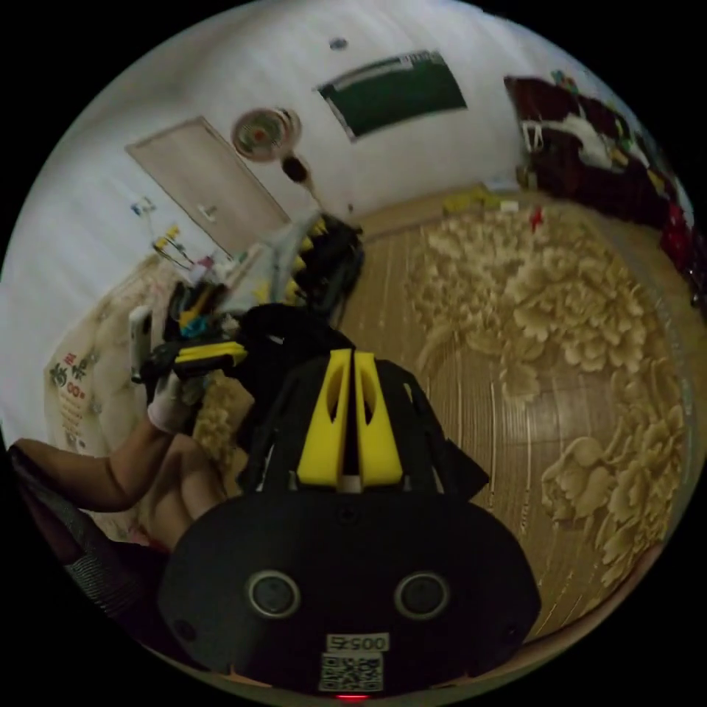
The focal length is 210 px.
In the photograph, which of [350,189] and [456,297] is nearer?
[456,297]

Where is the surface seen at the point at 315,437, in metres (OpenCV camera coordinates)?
(-0.014, 0.028, 0.070)

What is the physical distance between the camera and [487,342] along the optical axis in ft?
1.046

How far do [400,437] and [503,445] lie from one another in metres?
0.272

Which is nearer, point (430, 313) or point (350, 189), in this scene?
point (430, 313)

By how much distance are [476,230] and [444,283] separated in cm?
23.3

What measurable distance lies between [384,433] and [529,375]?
322 mm

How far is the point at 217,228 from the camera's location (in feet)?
4.625

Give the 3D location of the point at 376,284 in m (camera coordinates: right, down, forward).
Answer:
(0.059, -0.199, 0.534)

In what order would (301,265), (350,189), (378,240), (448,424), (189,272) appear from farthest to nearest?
1. (350,189)
2. (189,272)
3. (378,240)
4. (301,265)
5. (448,424)

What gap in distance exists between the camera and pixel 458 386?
1.024ft

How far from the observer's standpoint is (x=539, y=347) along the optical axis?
0.263 m

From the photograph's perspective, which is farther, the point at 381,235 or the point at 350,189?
the point at 350,189

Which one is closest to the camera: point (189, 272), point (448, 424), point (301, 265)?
point (448, 424)

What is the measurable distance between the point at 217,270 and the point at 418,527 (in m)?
1.758

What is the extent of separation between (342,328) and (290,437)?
0.455 metres

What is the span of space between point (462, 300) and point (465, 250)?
17.4 centimetres

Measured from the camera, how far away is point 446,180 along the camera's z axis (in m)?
1.509

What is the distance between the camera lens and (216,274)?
4.153 ft

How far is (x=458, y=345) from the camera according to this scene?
0.344 m

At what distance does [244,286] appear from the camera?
0.433 meters

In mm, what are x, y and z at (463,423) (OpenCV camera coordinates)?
(165, 99, 280)

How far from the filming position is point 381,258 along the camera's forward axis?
1.914 feet
